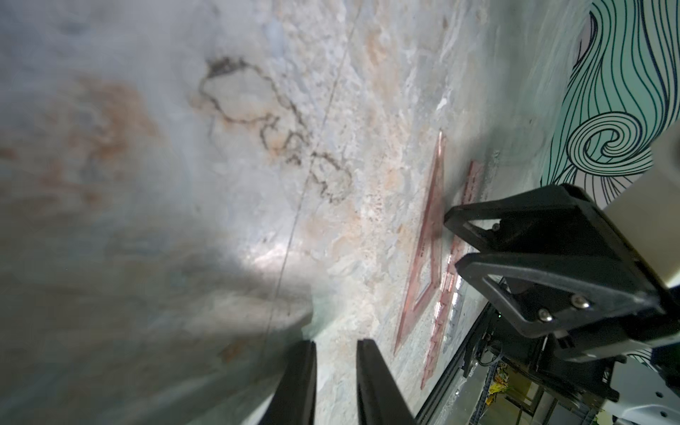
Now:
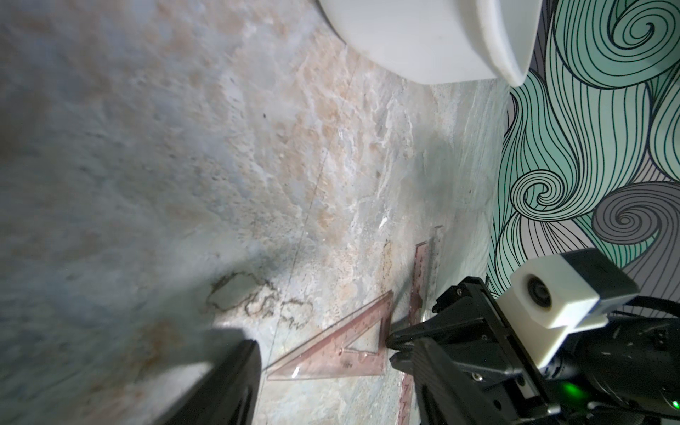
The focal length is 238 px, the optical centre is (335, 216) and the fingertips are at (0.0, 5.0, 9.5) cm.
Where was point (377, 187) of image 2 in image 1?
[441, 43]
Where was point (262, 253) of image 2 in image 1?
[287, 51]
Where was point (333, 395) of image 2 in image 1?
[366, 308]
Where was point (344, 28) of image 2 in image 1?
out of view
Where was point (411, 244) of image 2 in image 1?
[466, 156]
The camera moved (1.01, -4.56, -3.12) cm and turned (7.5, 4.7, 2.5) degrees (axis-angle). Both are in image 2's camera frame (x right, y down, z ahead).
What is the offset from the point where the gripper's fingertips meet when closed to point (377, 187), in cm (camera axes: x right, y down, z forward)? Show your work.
In image 1: (441, 43)
Lens distortion: small
With the camera's turn undone = (441, 43) rotated by (-7.5, -4.7, -2.5) degrees = (405, 87)
Parallax in y = 87 - 187 = -100 px
Pixels from centre = 87 - 216 = -129 px
Depth = (focal length * move down - pixels from centre * move ahead) / parallax = (238 * (-4.56) - (-129) * (-3.12)) / (-100) = (-1085.28 - 402.48) / (-100) = -1487.76 / (-100) = 14.9 cm
Right of the camera = (x - centre x) * depth / focal length = (377 - 335) * 14.9 / 238 = 2.6 cm
Down from the camera = (y - centre y) * depth / focal length = (187 - 216) * 14.9 / 238 = -1.8 cm
Offset = (right, down, depth) - fingertips = (2.6, -1.8, 14.9) - (0.0, 5.0, 9.5) = (2.6, -6.8, 5.4) cm
Is that point where the fingertips would close? no
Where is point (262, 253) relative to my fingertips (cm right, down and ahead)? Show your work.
In image 1: (287, 51)
Lens distortion: small
With the camera's turn undone = (287, 51) rotated by (-7.5, -4.7, -2.5) degrees = (265, 93)
Parallax in y = 93 - 253 = -160 px
Pixels from centre = 93 - 216 = -123 px
Depth = (focal length * move down - pixels from centre * move ahead) / parallax = (238 * (-4.56) - (-123) * (-3.12)) / (-160) = (-1085.28 - 383.76) / (-160) = -1469.04 / (-160) = 9.2 cm
Right of the camera = (x - centre x) * depth / focal length = (262 - 335) * 9.2 / 238 = -2.8 cm
Down from the camera = (y - centre y) * depth / focal length = (253 - 216) * 9.2 / 238 = 1.4 cm
Offset = (right, down, depth) - fingertips = (-2.8, 1.4, 9.2) - (0.0, 5.0, 9.5) = (-2.8, -3.6, -0.3) cm
Is that point where the fingertips would close? no
